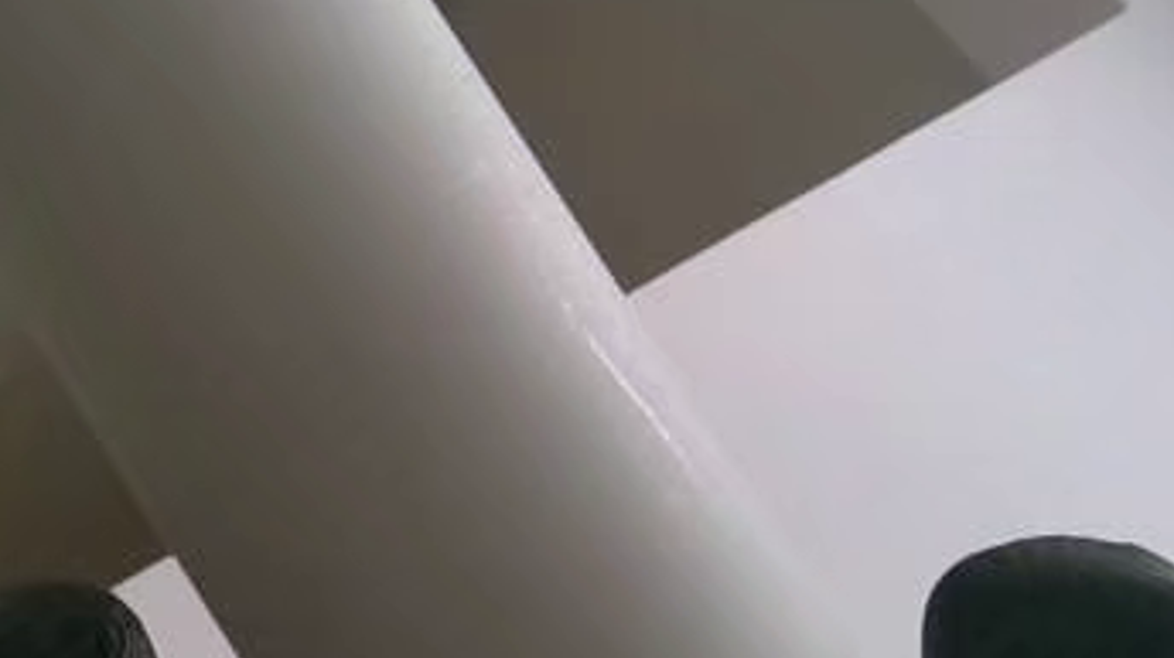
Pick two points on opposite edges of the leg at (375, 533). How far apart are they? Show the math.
Physical span ~ 3.0 cm
Endpoints: (225, 629), (643, 364)
Apparent span = sqrt((643 - 225)**2 + (629 - 364)**2) = 495 px
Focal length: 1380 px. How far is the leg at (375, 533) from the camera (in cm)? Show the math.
Depth = focal length * physical span / apparent span = 1380 * 3.0 / 495 = 8.4 cm
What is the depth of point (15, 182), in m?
0.084
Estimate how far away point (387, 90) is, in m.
0.081
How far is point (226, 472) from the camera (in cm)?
8.1
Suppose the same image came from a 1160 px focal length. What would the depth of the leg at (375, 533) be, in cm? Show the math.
Depth = focal length * physical span / apparent span = 1160 * 3.0 / 495 = 7.0 cm
